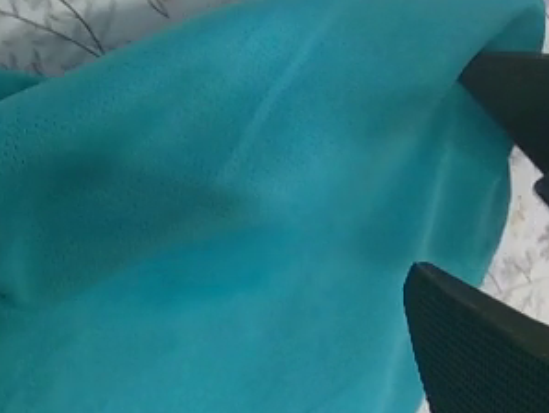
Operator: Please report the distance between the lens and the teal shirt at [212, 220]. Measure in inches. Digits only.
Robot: 6.7
